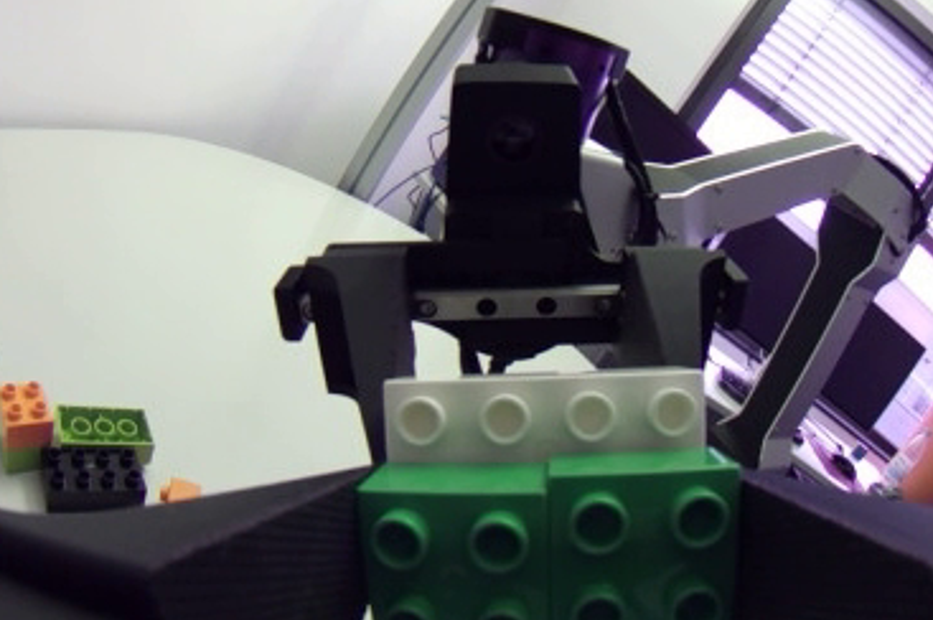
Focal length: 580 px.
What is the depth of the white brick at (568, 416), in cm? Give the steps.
True size ≈ 6.4 cm
Opposite edges: (385, 423), (702, 411)
Size in the image = √((702 − 385)² + (423 − 411)²) = 317 px
Depth = focal length × true size ÷ size in the image = 580 × 6.4 ÷ 317 = 11.7 cm
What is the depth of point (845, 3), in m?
2.10
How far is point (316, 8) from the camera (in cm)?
89.7
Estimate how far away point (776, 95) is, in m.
2.29
